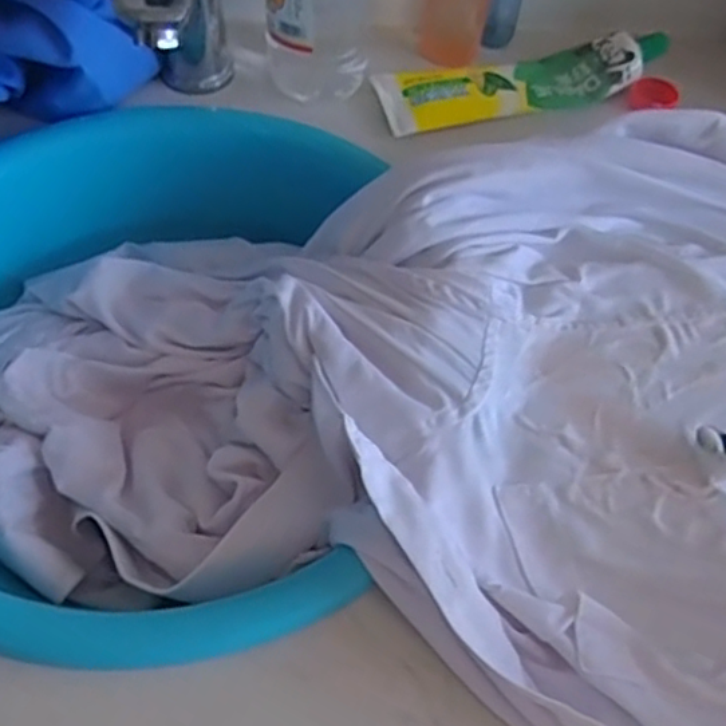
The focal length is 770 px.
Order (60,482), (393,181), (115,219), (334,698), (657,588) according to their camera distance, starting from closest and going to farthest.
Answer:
(334,698), (657,588), (60,482), (393,181), (115,219)

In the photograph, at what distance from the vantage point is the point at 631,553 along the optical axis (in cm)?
35.2

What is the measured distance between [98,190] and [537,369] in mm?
302

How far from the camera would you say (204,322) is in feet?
1.460

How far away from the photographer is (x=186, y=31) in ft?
1.631

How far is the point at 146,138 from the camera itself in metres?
0.493

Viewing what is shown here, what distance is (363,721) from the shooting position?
0.305 metres

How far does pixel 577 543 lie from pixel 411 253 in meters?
0.175

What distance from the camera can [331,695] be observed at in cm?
30.9

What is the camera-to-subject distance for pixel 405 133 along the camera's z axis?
49.9cm

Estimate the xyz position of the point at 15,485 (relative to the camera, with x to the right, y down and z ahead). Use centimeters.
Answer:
(-17.3, 6.1, 38.1)

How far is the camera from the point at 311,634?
1.057ft

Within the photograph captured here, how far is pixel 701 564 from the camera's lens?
0.351m

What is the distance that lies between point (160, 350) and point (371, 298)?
0.416 ft

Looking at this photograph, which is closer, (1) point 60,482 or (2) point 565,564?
(2) point 565,564

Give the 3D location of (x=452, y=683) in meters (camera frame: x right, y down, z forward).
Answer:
(0.036, 0.131, 0.313)

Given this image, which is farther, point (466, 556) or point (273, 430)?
point (273, 430)

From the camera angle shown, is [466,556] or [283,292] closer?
[466,556]

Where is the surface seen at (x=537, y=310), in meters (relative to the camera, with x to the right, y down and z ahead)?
(0.096, -0.029, 0.422)

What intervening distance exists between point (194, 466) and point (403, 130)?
0.254m

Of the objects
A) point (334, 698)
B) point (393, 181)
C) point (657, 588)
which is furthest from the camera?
point (393, 181)

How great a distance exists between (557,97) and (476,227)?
158 mm

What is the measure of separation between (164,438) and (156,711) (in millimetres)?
157
